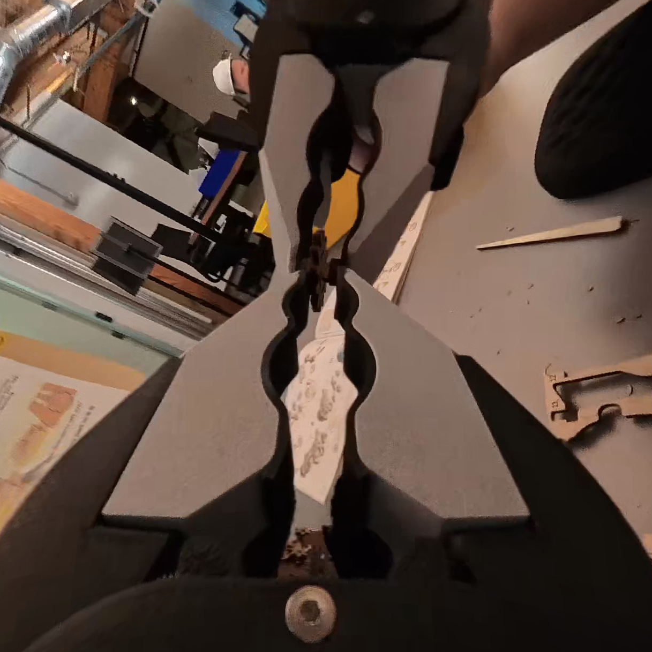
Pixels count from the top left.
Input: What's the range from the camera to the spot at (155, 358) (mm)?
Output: Depth: 4333 millimeters.
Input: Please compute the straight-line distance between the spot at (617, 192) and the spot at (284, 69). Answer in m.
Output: Estimated: 0.191 meters.
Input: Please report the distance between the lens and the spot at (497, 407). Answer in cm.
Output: That's 8.3 centimeters.
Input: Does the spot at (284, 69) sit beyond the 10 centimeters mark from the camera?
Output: Yes.
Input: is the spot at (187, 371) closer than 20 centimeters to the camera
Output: Yes.
